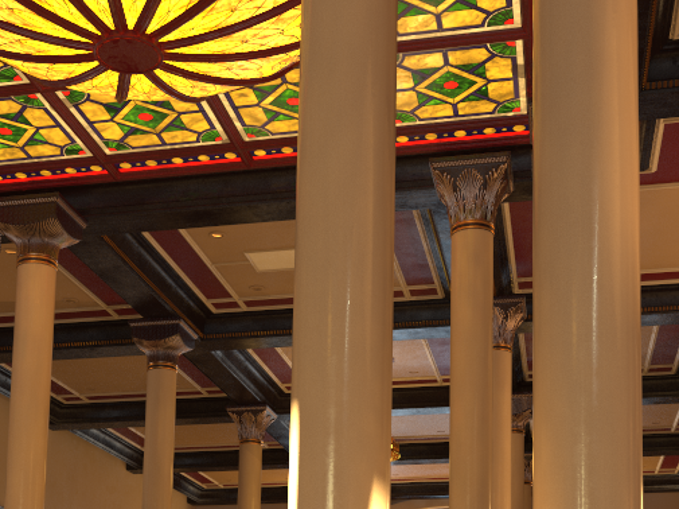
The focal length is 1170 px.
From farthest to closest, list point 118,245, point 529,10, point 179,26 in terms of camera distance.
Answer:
point 118,245 → point 529,10 → point 179,26

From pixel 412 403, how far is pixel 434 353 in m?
1.83

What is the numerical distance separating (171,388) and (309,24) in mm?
9892

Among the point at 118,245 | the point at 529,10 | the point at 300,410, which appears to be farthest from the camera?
the point at 118,245

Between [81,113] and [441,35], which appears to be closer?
[441,35]

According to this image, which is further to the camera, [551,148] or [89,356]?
[89,356]

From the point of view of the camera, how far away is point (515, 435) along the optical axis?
666 inches

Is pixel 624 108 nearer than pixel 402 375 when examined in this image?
Yes

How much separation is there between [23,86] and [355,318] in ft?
21.1

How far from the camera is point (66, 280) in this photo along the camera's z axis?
13736 millimetres

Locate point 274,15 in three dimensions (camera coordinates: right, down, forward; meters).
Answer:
(-0.44, -1.46, 8.07)

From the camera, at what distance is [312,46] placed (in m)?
4.42

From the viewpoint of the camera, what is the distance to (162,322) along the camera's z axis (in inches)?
550

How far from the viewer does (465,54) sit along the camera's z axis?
9334mm

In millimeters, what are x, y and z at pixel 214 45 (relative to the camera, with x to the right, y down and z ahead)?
(-846, -1312, 8205)

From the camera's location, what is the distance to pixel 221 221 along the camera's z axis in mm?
11410

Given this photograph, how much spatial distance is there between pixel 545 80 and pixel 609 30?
0.25 m

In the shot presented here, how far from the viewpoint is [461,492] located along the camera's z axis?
9.29m

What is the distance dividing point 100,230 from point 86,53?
3626 millimetres

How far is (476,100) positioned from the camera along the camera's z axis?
9946 mm

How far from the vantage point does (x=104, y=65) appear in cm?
823

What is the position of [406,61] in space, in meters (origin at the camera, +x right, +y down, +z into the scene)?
(0.47, -1.38, 9.42)

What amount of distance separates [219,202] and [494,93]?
8.95ft
